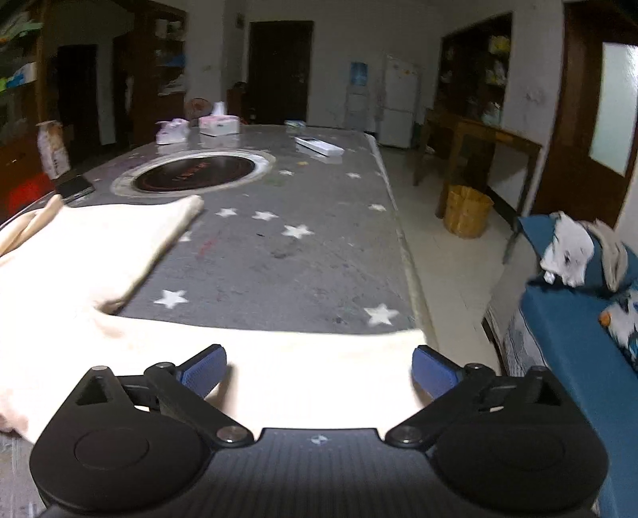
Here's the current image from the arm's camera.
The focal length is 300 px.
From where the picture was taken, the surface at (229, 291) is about 9 inches away.
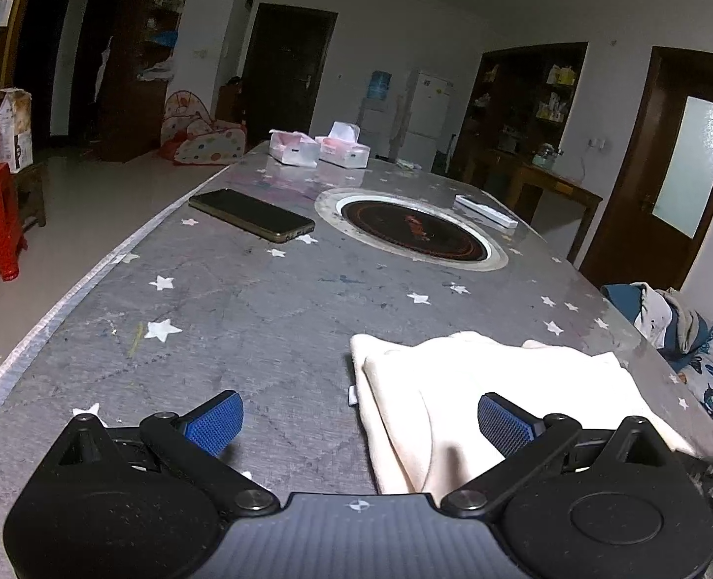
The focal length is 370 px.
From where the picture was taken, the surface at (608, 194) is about 83 inches away.
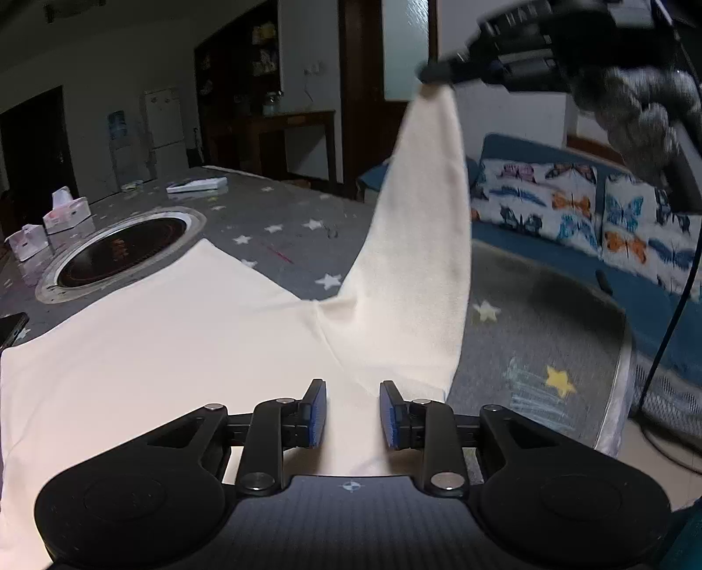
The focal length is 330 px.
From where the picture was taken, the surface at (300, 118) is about 83 inches away.
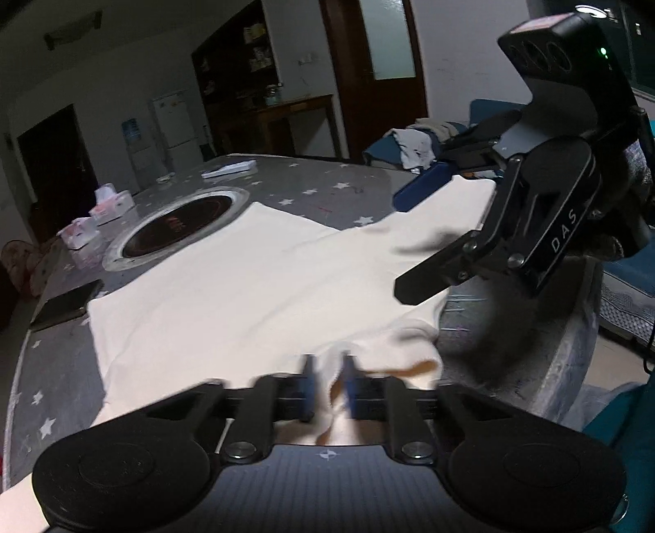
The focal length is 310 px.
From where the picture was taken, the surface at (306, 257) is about 12 inches away.
